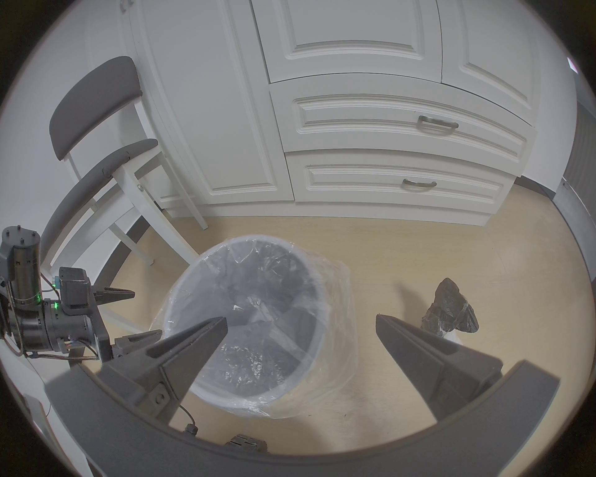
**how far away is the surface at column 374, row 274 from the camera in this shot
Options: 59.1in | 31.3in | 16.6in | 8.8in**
16.6in

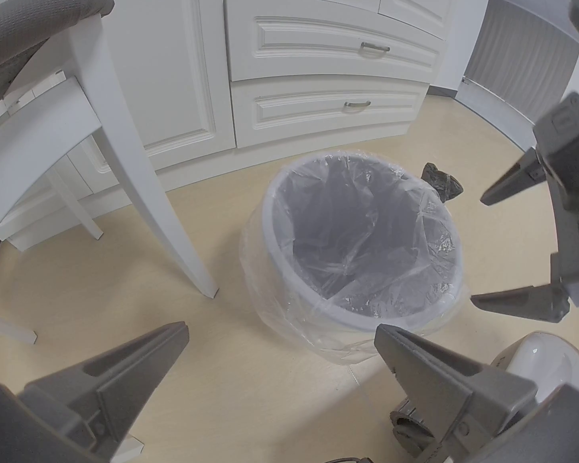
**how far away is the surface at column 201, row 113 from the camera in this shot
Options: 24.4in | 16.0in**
16.0in

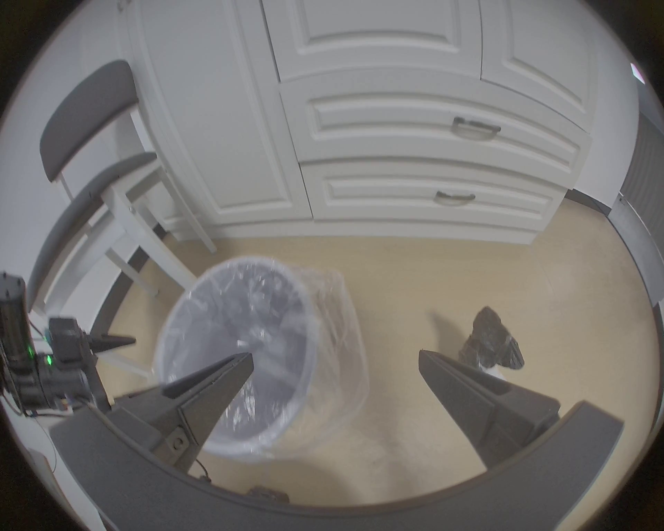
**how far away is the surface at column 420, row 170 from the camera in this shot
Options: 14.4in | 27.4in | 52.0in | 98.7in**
14.4in

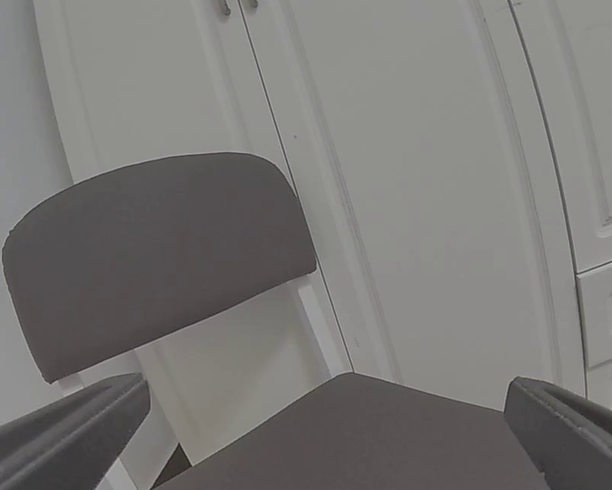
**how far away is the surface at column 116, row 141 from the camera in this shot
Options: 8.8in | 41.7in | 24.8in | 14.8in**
24.8in

